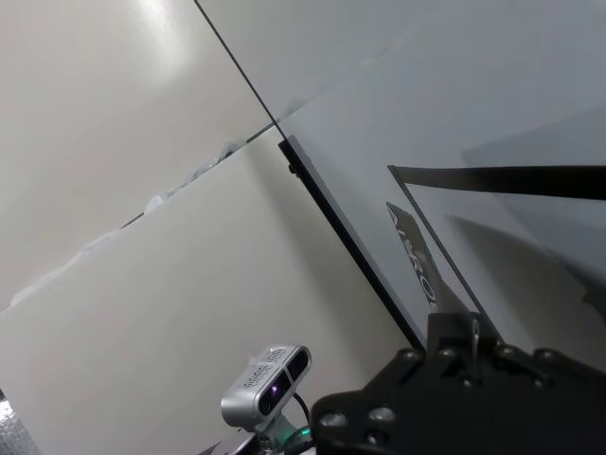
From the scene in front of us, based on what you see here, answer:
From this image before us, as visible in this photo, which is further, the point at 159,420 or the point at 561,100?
the point at 159,420

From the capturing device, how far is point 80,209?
1.192 meters

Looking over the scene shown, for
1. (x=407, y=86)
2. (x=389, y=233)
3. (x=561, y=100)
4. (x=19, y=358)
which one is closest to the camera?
(x=561, y=100)

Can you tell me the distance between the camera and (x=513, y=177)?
0.270 m

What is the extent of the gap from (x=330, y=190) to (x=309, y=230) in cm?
27.7

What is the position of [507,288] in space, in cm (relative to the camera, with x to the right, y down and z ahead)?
(12.9, 3.5, 37.9)

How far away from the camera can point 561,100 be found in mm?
201

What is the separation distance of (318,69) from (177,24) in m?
0.824

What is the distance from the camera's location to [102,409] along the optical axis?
3.553 feet

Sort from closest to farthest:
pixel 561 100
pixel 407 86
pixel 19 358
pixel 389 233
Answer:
1. pixel 561 100
2. pixel 407 86
3. pixel 389 233
4. pixel 19 358

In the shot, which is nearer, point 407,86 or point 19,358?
point 407,86

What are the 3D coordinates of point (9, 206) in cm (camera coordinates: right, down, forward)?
(-61.9, -6.0, 118.8)

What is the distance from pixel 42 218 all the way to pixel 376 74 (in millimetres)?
1030

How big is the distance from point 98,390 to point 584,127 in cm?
106.2

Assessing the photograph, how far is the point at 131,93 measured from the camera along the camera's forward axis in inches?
46.70

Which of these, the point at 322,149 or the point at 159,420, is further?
the point at 159,420

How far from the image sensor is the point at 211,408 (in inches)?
42.88

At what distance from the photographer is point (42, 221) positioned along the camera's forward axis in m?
1.191

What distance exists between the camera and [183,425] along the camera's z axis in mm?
1089

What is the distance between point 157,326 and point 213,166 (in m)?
0.320

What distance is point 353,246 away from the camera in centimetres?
93.9

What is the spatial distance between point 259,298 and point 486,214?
79.7 cm

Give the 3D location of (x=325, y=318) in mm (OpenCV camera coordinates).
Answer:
(26, 158, 1096)
